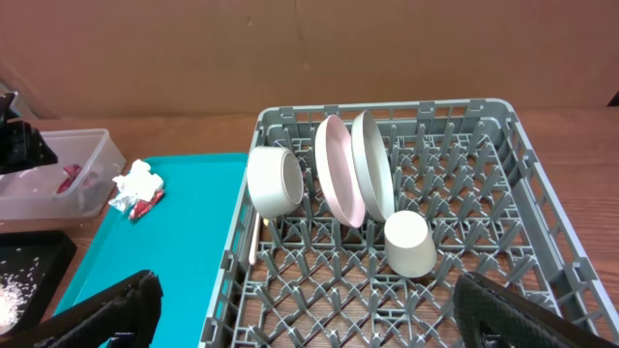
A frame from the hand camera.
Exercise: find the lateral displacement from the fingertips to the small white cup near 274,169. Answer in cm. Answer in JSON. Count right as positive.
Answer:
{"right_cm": -4.9}
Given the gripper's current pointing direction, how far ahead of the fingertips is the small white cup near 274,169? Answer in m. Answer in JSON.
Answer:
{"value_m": 0.340}
